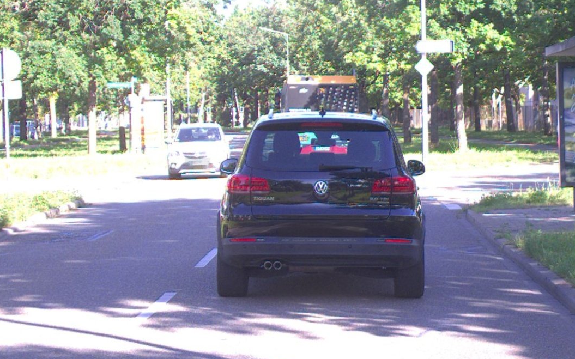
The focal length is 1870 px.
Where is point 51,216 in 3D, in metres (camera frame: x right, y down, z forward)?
(-3.93, 0.61, 31.32)

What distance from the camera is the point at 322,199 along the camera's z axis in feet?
50.6

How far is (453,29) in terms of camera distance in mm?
59619

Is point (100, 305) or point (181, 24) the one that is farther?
point (181, 24)

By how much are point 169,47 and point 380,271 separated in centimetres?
5273

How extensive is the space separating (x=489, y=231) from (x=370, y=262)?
11097 mm

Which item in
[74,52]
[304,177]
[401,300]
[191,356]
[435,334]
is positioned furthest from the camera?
[74,52]

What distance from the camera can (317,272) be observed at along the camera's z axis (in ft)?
51.7

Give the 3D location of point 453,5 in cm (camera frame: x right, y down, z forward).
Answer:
(533, -557, 5991)

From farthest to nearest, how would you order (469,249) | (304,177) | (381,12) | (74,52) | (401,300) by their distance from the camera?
1. (381,12)
2. (74,52)
3. (469,249)
4. (401,300)
5. (304,177)

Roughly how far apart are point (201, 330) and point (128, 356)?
5.30 ft

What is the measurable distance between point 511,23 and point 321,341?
1933 inches

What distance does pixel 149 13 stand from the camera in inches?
2639

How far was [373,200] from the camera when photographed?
1550 cm

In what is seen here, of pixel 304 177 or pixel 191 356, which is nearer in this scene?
pixel 191 356

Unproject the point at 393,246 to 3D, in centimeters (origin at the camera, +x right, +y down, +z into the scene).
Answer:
(87, 55, 1540)

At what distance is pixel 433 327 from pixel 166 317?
2.17m

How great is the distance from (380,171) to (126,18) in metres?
50.2

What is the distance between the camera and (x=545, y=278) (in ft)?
62.6

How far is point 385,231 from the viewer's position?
50.8 ft

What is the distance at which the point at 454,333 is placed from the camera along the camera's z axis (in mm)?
13864

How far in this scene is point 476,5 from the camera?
194 ft

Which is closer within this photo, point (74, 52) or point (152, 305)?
point (152, 305)
